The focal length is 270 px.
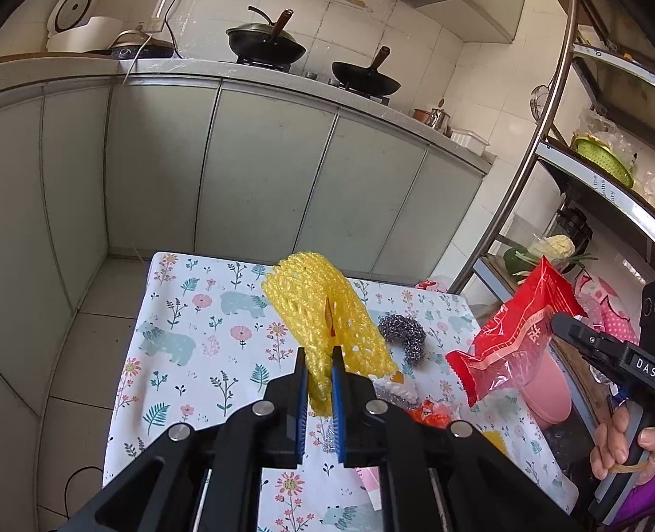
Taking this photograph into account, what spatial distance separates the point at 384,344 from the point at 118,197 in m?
1.020

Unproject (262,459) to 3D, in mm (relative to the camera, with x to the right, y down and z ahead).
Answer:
(-18, 53, 60)

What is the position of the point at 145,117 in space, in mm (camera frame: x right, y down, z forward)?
(-564, -485, 628)

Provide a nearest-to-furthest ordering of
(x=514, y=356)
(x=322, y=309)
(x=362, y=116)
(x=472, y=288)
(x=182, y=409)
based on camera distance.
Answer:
(x=322, y=309) < (x=514, y=356) < (x=182, y=409) < (x=362, y=116) < (x=472, y=288)

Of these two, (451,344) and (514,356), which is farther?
(451,344)

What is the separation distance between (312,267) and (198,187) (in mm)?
868

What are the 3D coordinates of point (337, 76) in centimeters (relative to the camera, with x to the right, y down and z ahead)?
(4.8, -82.2, 97.8)

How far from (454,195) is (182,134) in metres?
1.118

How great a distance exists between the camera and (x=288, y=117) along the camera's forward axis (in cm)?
78.6

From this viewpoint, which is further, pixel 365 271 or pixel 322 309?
pixel 365 271

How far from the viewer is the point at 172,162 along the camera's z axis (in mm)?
754

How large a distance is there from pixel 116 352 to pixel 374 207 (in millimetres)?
1054

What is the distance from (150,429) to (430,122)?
1.492 metres

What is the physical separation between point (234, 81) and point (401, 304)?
2.566 ft

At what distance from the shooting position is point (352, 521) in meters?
0.145

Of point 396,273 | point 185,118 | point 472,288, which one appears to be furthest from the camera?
point 396,273

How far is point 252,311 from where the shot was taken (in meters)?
0.304

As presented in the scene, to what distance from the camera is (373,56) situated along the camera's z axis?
1143 millimetres

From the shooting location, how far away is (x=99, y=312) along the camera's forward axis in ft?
2.185

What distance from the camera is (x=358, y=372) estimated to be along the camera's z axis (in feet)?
0.415

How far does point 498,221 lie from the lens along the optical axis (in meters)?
0.650

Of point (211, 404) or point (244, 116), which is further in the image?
point (244, 116)

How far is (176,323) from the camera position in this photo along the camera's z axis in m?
0.250
